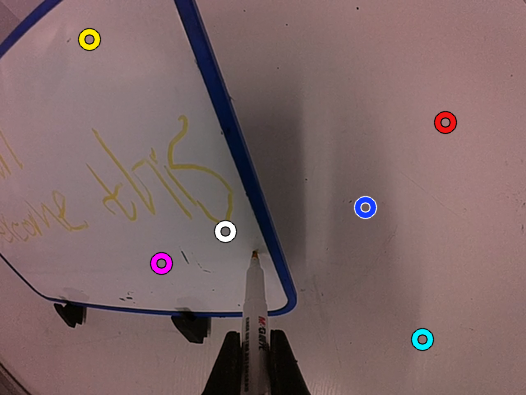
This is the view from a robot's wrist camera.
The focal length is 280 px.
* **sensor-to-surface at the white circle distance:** 139 mm
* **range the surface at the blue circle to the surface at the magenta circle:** 155 mm
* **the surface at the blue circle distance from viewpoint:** 213 mm
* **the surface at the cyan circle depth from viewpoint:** 161 mm
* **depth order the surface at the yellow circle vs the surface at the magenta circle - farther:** the surface at the magenta circle
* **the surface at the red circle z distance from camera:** 215 mm
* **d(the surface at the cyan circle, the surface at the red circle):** 187 mm
